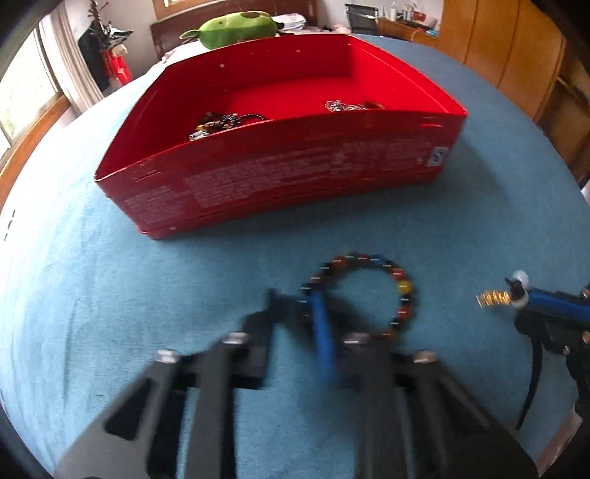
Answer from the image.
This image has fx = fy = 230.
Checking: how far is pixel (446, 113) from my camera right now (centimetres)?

11.0

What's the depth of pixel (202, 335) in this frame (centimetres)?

12.5

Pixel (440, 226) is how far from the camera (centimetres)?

15.3

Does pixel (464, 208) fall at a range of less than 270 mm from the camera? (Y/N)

Y.

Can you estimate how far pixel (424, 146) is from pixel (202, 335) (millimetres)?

199

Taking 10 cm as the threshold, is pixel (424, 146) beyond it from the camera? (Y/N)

Y.

